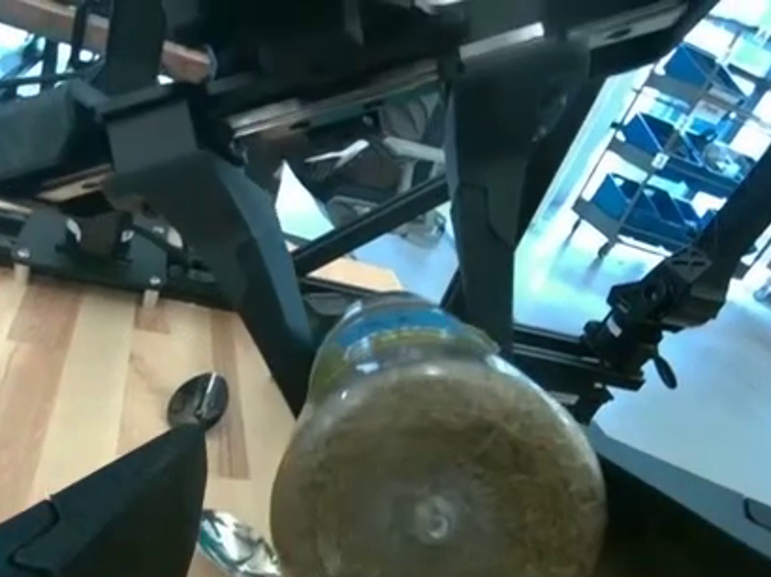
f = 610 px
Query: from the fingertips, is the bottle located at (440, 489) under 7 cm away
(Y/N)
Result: Y.
